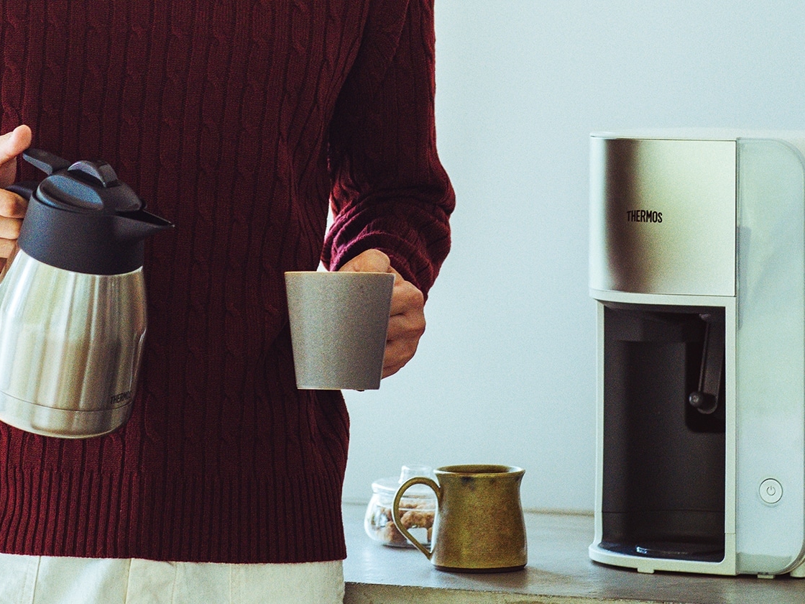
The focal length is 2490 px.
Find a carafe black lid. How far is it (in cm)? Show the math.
Position in the image: (84, 218)
Edge pixels: (20, 190), (145, 249)
Span in pixels = sqrt((145 - 20)**2 + (249 - 190)**2) = 138 px
Real span ~ 9.2 cm
Depth = focal length * real span / span in pixels = 2490 * 9.2 / 138 = 166.0 cm
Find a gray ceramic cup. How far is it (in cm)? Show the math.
Position in the image: (338, 328)
Edge pixels: (336, 389), (342, 273)
Span in pixels = sqrt((342 - 336)**2 + (389 - 273)**2) = 116 px
Real span ~ 8.7 cm
Depth = focal length * real span / span in pixels = 2490 * 8.7 / 116 = 186.8 cm
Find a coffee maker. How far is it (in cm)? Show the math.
Position in the image: (739, 346)
Edge pixels: (736, 133), (739, 572)
Span in pixels = sqrt((739 - 736)**2 + (572 - 133)**2) = 439 px
Real span ~ 40.7 cm
Depth = focal length * real span / span in pixels = 2490 * 40.7 / 439 = 230.8 cm
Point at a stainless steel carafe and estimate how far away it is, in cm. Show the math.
Position in the image: (67, 304)
Edge pixels: (49, 433), (90, 165)
Span in pixels = sqrt((90 - 49)**2 + (433 - 165)**2) = 271 px
Real span ~ 18.5 cm
Depth = focal length * real span / span in pixels = 2490 * 18.5 / 271 = 170.0 cm
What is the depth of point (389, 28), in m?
2.006
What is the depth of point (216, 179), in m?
1.886
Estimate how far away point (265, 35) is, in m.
1.892
